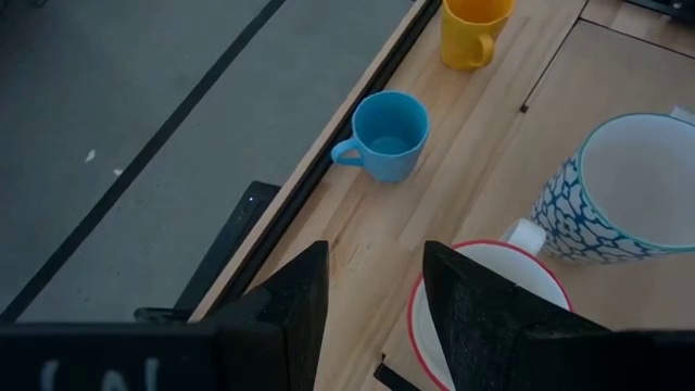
Is 80 centimetres more than the distance from the fingertips to the blue mug seen at (389, 117)?
yes
In the image from the wrist camera, what shift lines the gripper up on the orange-yellow mug seen at (471, 47)? In cm, please.
15.1 to the right, 8.7 up
Estimate the camera's range to the red-rimmed white mug seen at (505, 255). In cm, please. Number only.
18.8
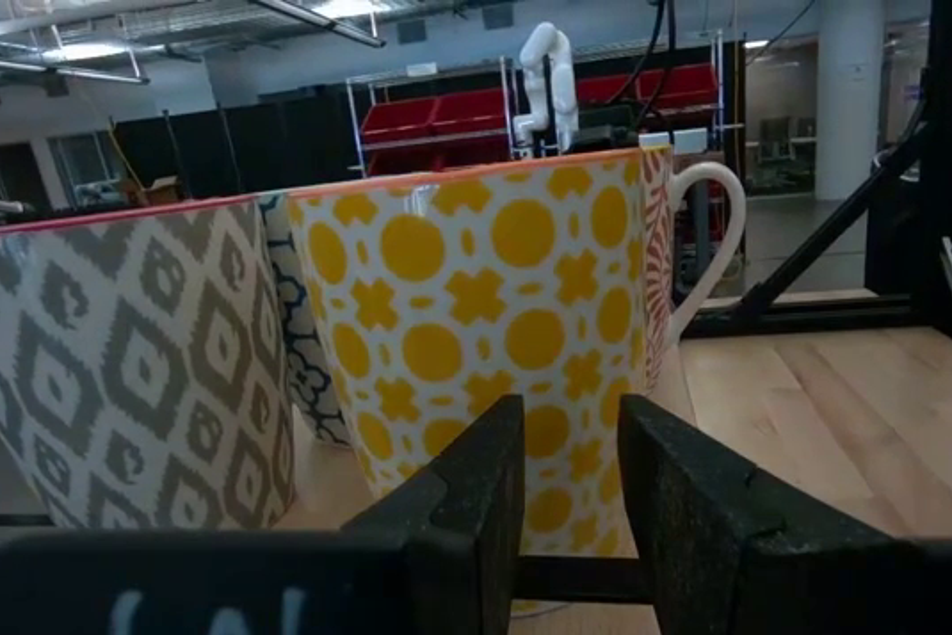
Is 26 centimetres more than the distance from the fingertips to the patterned mug seen at (120, 340)?
yes
